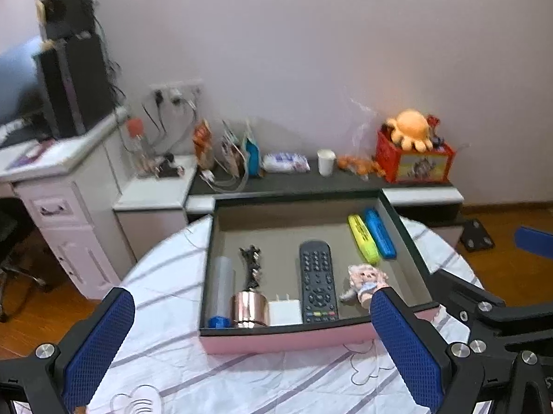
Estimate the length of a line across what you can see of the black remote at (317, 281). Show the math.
Physical size ≈ 4.5 cm
Opposite edges: (300, 283), (334, 280)
Apparent size = √((334 - 300)² + (283 - 280)²) = 34 px
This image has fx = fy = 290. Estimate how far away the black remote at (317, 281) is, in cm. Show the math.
Depth = focal length · physical size / apparent size = 290 · 4.5 / 34 = 38.4 cm
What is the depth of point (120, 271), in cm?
107.9
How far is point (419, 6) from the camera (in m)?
0.833
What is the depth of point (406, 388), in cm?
23.5
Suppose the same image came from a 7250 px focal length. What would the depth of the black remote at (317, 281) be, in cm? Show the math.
Depth = focal length · physical size / apparent size = 7250 · 4.5 / 34 = 959.6 cm
